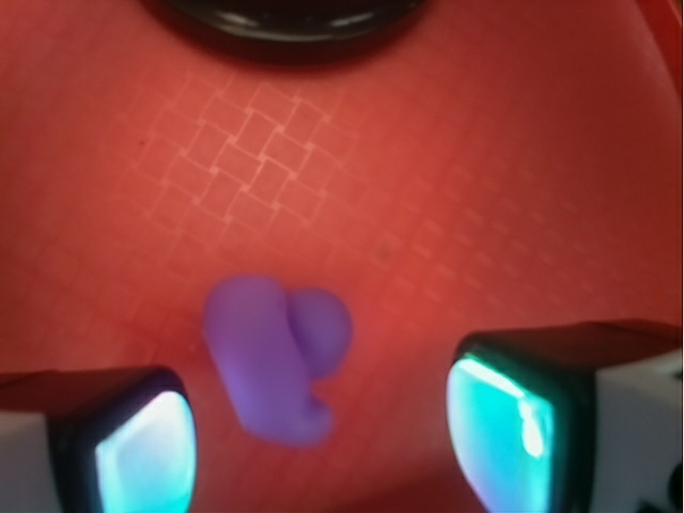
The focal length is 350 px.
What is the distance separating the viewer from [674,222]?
100 millimetres

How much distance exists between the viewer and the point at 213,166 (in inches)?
3.18

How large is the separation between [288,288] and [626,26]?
13.4 centimetres

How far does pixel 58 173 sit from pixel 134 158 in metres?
0.02

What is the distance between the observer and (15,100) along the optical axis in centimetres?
7.5

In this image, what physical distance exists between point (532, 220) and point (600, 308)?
3.4cm

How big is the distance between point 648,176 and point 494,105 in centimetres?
5.7

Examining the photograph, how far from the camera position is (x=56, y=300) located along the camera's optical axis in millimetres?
76

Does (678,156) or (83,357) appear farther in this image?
(678,156)

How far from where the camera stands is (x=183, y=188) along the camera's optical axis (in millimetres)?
80

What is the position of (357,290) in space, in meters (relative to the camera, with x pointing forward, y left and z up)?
(0.085, -0.008, -0.007)

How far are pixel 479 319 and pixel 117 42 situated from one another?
0.366ft

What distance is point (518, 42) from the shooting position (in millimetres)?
91

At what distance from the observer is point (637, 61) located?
0.321 ft

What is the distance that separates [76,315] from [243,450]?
4.9 centimetres

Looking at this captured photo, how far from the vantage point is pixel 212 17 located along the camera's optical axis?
2.79 inches

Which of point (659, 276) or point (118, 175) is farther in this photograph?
point (659, 276)

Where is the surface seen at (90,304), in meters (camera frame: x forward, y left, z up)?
(0.077, 0.053, -0.010)

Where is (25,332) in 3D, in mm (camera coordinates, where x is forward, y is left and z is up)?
(75, 68, -16)

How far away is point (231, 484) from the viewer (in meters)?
0.08
